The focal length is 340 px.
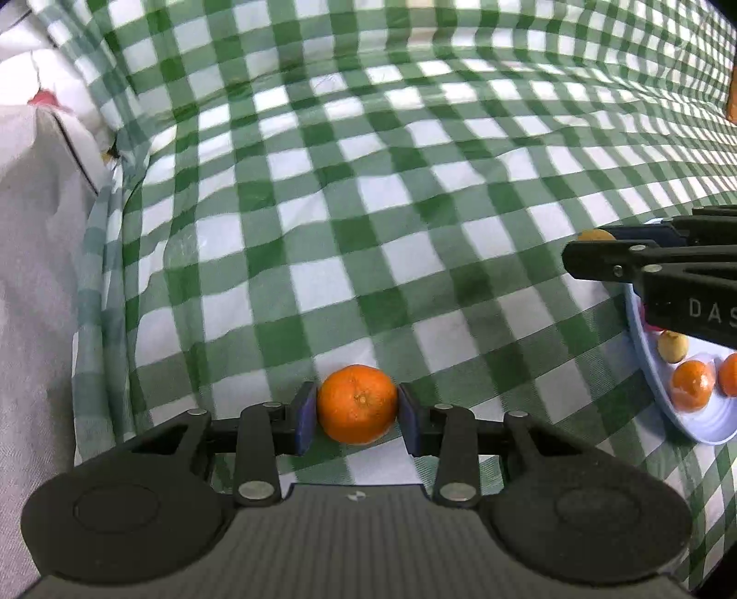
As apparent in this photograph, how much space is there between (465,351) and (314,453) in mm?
106

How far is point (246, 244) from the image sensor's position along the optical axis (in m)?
0.222

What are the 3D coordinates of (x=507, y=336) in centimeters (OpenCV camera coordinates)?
(9.4, 1.9, 20.3)

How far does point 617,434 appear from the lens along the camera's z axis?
166 mm

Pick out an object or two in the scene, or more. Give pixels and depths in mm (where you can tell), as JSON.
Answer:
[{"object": "kiwi", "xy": [595, 236]}, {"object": "small tan fruit", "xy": [673, 347]}, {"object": "pale blue plate", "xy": [710, 426]}, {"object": "orange tangerine", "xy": [357, 404], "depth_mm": 138}]

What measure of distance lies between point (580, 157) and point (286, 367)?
327 millimetres

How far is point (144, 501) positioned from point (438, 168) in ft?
0.892

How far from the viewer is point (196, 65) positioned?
0.256 meters

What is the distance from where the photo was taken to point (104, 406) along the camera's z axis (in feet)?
0.505

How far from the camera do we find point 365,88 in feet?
0.988

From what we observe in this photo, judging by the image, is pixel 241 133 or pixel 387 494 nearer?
pixel 387 494

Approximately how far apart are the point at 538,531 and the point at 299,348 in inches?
6.46

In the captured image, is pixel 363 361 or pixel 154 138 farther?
pixel 154 138

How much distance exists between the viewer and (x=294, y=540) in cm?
4.7

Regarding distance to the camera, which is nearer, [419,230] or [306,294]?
[306,294]

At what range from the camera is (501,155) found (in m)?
0.259

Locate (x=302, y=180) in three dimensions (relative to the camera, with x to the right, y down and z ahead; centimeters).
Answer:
(-4.3, -9.7, 24.7)

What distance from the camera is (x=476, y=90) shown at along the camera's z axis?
0.973 feet
